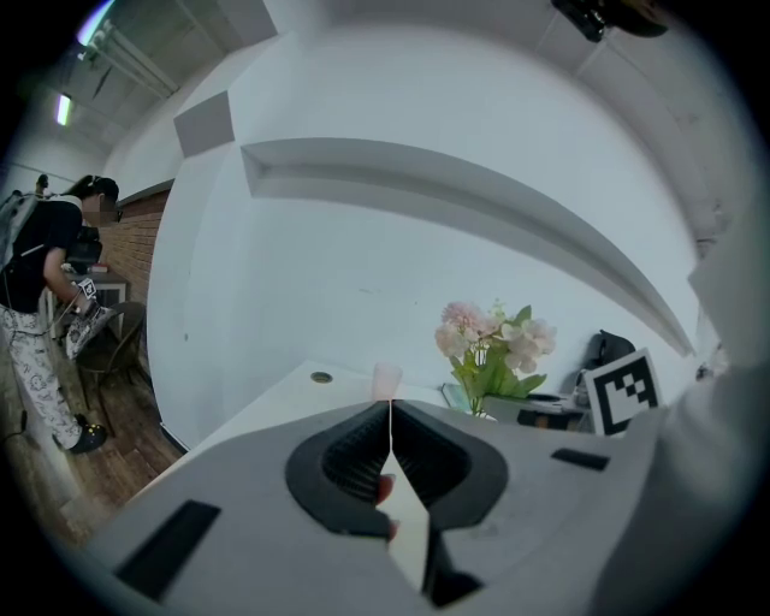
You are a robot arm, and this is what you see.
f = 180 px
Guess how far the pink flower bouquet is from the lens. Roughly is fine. about 20 cm
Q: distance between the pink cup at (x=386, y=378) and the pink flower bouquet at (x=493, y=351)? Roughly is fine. about 31 cm
